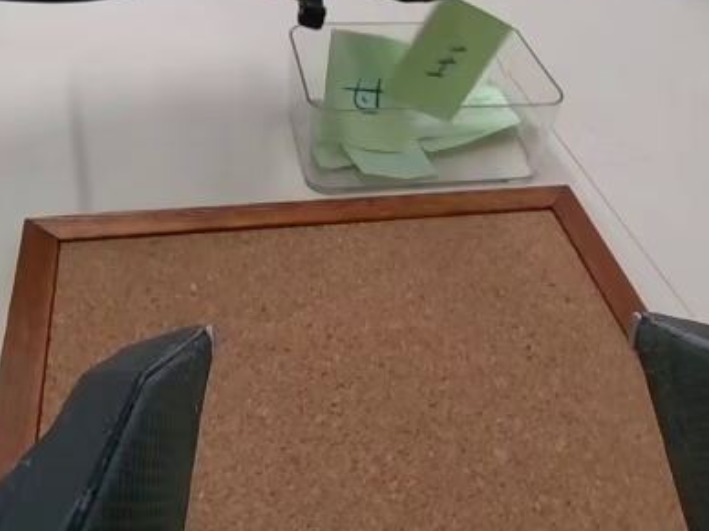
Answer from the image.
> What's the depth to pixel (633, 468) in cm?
approximately 28.6 cm
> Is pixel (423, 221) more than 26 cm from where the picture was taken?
yes
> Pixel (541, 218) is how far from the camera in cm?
approximately 39.4 cm
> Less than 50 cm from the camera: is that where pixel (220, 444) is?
yes
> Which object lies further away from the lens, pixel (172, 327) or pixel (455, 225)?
pixel (455, 225)
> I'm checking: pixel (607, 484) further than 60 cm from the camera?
no
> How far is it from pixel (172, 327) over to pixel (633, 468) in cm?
approximately 20.1 cm
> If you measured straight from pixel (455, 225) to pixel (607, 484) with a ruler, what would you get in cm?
approximately 15.5 cm
